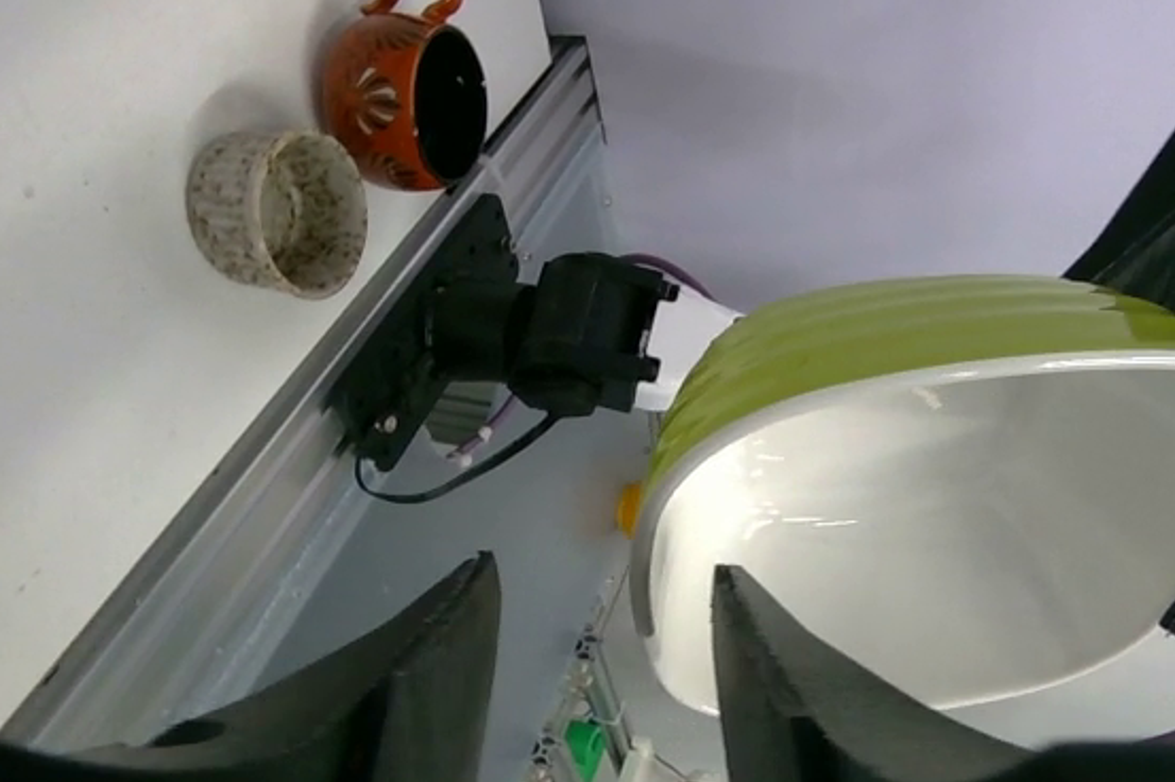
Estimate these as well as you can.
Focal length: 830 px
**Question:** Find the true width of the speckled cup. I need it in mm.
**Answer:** 77

